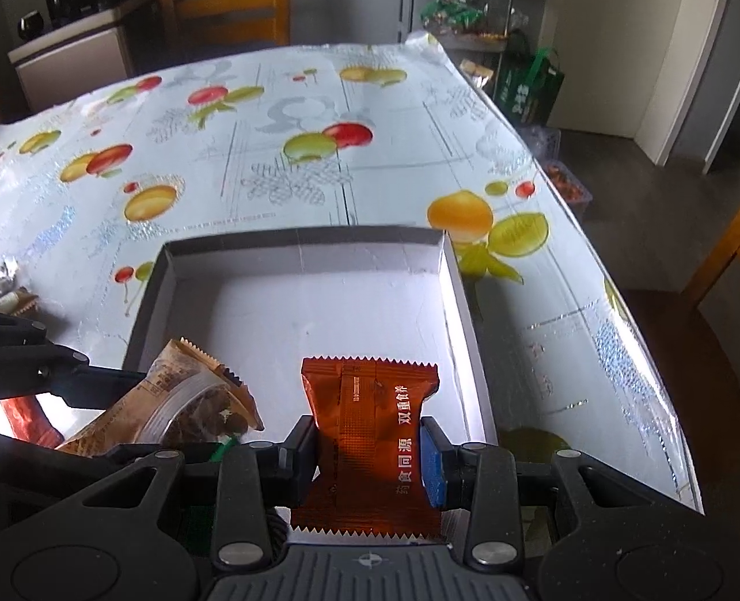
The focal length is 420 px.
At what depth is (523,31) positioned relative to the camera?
1313mm

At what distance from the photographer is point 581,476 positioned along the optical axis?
77 millimetres

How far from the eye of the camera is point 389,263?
294 mm

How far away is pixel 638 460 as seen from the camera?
19.4 centimetres

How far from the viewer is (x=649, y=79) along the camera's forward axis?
5.433ft

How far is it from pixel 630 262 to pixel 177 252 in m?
1.56

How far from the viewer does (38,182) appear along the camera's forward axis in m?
0.40

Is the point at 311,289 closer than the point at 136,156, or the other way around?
the point at 311,289

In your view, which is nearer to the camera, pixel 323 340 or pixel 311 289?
pixel 323 340

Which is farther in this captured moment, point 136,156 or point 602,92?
point 602,92

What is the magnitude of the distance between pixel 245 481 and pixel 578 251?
0.889ft

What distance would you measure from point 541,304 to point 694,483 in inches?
6.08

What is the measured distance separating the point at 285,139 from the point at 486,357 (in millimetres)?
301

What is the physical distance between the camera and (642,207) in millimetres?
1593

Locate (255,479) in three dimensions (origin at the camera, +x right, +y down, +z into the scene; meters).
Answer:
(-0.022, 0.035, 0.077)

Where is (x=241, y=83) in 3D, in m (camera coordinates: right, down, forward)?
(-0.174, -0.298, 0.515)

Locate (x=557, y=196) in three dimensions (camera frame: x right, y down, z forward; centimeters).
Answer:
(14.4, -8.2, 30.2)

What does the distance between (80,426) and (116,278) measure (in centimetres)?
12.7

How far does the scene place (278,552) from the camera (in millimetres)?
59

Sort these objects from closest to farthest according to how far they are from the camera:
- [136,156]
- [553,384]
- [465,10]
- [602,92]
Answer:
[553,384]
[136,156]
[465,10]
[602,92]

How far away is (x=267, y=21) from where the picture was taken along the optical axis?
1.13 m

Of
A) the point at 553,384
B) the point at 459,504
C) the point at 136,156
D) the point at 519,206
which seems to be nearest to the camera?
the point at 459,504

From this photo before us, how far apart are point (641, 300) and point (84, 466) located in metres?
0.88
